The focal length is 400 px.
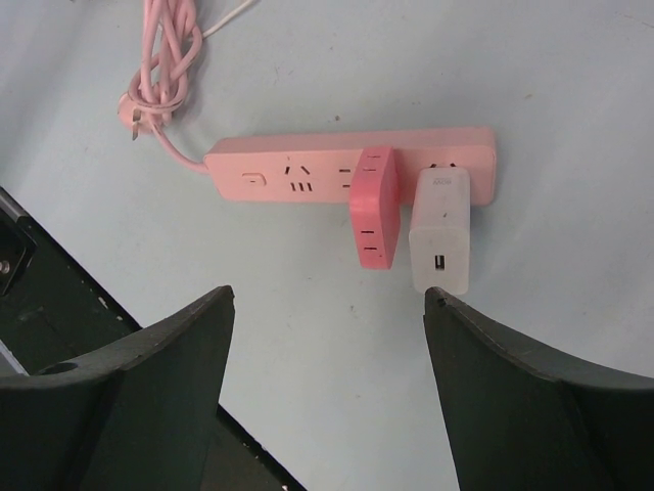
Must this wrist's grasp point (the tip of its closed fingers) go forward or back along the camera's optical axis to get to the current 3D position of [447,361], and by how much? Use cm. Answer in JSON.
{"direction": "back", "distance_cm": 3.0}

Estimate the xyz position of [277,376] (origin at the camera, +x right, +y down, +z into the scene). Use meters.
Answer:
(-0.043, 0.102, 0.317)

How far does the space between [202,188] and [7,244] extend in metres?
0.245

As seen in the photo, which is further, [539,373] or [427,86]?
[427,86]

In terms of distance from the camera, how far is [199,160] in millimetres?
351

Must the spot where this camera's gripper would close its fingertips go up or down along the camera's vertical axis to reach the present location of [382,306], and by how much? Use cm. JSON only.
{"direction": "down", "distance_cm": 2.5}

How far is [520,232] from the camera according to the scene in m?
0.260

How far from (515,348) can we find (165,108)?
1.072 feet

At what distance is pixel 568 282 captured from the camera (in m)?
0.250

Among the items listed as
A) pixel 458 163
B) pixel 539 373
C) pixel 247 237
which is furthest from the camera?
pixel 247 237

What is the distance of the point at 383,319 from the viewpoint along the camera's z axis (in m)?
0.289

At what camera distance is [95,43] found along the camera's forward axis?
0.400 metres

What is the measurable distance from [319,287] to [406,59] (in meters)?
0.181

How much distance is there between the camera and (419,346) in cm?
28.0

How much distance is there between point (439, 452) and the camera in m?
0.272

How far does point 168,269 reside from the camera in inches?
14.10

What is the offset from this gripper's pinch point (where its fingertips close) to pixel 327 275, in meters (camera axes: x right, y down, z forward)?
(-0.002, 0.004, 0.156)

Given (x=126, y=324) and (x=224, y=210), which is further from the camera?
(x=126, y=324)

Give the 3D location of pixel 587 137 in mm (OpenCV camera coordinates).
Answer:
(161, -70, 250)

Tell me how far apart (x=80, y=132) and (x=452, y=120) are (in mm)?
363

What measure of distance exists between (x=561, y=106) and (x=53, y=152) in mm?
469

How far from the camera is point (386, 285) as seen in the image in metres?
0.290

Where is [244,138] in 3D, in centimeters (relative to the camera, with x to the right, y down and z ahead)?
(-6.6, -8.3, 30.2)

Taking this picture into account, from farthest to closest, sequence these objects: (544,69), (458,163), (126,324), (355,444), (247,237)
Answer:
(126,324), (247,237), (355,444), (544,69), (458,163)

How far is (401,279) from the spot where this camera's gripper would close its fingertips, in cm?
14.6

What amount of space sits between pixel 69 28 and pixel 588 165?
49.8cm
